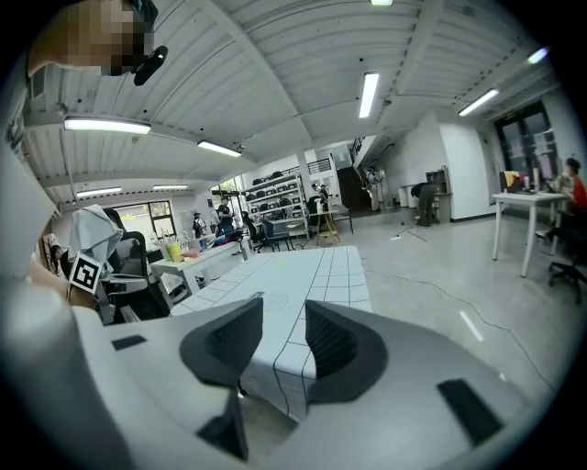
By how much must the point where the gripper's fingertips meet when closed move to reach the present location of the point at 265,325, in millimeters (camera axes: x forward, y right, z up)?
(197, -37, -164)

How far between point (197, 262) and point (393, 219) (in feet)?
15.58

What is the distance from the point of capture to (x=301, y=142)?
387.7 cm

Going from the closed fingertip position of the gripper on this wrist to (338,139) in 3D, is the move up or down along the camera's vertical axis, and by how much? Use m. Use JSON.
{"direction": "up", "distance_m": 2.951}

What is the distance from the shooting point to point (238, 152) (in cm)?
305.0

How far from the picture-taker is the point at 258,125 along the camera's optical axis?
259.9 centimetres

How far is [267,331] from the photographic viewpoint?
282 mm

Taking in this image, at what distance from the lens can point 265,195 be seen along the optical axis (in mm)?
4334

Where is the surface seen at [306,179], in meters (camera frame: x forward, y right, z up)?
(4.137, 0.724, 1.781)

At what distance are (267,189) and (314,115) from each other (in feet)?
8.48

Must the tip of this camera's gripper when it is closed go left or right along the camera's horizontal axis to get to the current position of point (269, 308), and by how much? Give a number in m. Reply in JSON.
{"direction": "left", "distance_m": 0.034}

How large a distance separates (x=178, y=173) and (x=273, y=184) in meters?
3.24

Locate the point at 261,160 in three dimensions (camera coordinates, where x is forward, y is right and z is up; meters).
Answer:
(4.487, -0.763, 2.669)

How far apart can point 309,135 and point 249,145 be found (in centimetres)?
167.8

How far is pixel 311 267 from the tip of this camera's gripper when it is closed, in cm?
48.7

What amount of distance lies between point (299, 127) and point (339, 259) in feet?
12.21

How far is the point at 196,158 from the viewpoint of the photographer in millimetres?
3261

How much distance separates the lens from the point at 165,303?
87.4 cm

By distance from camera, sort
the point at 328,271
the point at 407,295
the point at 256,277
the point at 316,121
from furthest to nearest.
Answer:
1. the point at 316,121
2. the point at 407,295
3. the point at 256,277
4. the point at 328,271

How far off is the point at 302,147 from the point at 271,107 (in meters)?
2.00

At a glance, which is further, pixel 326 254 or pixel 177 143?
pixel 177 143

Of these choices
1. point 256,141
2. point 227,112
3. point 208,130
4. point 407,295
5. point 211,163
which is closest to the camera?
point 407,295

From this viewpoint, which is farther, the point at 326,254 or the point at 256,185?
the point at 256,185

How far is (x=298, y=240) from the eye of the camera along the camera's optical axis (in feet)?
13.10

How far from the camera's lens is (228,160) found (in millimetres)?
4050

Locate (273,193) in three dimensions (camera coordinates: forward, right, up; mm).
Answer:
(4225, -310, 1346)

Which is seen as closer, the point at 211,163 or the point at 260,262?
the point at 260,262
